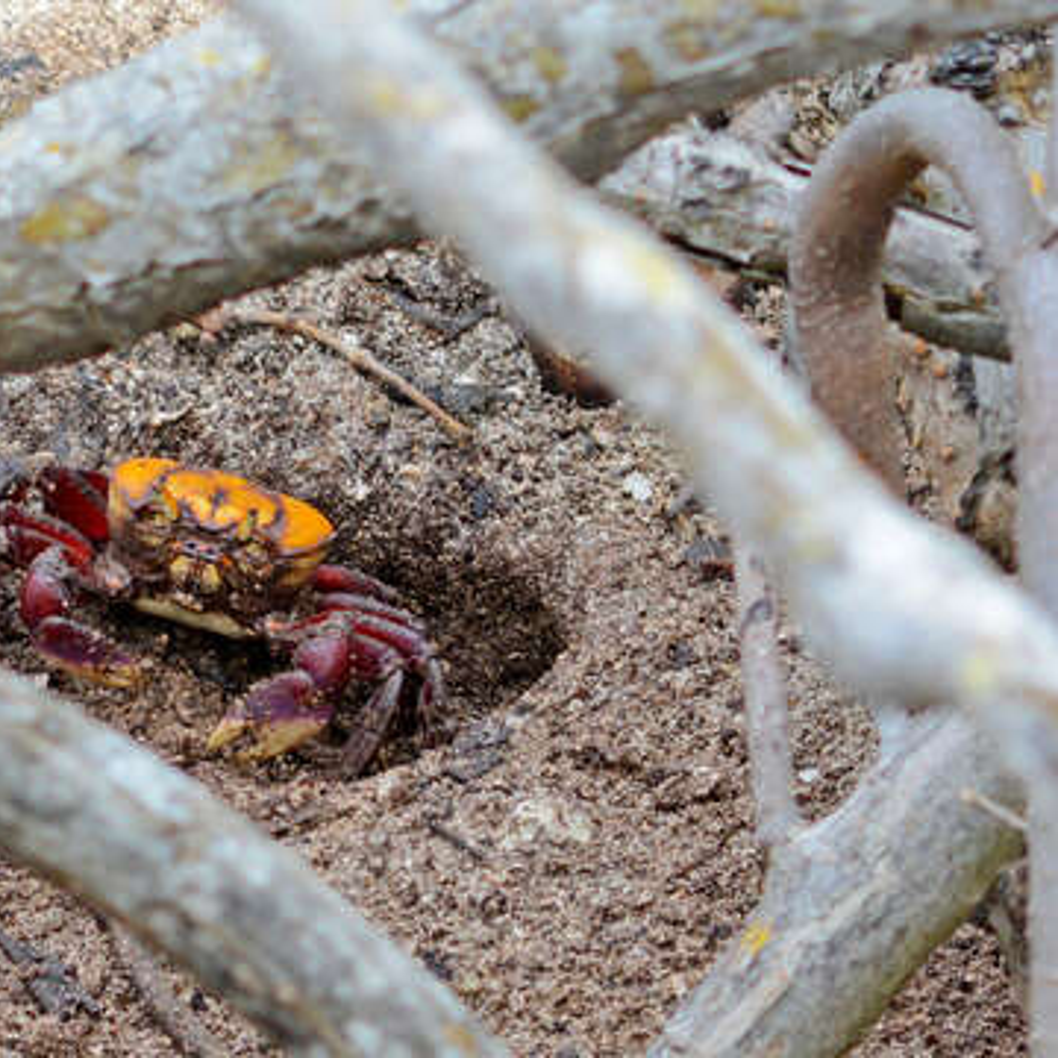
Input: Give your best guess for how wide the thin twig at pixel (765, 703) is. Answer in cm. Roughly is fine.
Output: roughly 1 cm
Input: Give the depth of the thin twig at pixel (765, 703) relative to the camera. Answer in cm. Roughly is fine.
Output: roughly 68 cm
